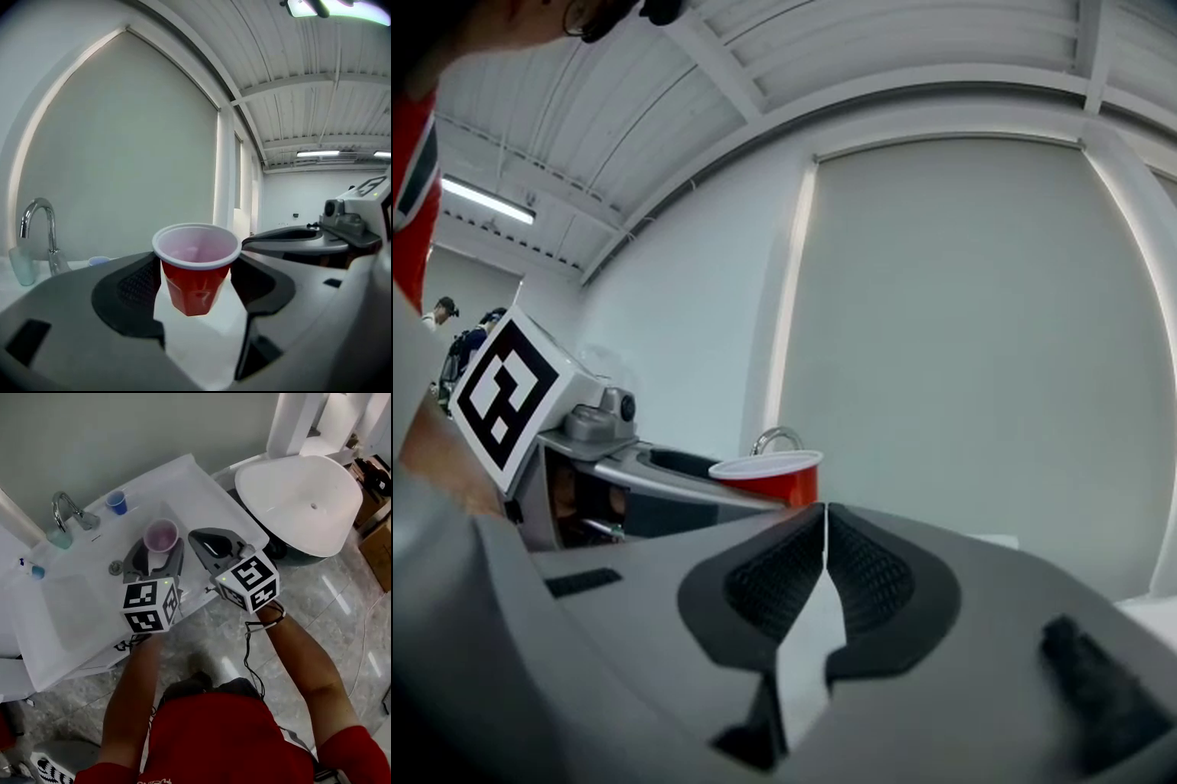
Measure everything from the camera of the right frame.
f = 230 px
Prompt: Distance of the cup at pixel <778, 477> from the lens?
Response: approx. 115 millimeters

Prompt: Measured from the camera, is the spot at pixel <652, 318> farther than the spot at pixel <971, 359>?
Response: yes

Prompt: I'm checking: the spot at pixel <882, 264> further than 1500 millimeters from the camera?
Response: no

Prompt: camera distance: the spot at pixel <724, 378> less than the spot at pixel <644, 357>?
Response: yes

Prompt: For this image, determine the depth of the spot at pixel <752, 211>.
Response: approx. 945 millimeters

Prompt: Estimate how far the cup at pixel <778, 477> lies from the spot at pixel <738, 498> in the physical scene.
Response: approx. 24 millimeters

